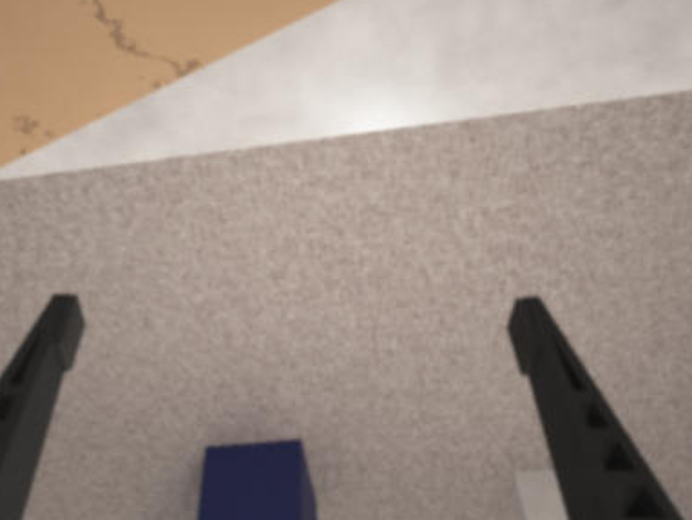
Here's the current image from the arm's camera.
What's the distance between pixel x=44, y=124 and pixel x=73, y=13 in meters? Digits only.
0.10
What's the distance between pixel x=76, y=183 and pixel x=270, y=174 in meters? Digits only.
0.47
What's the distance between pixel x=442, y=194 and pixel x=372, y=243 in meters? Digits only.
0.22
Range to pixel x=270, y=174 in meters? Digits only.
1.57
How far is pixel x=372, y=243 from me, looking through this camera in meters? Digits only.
1.73
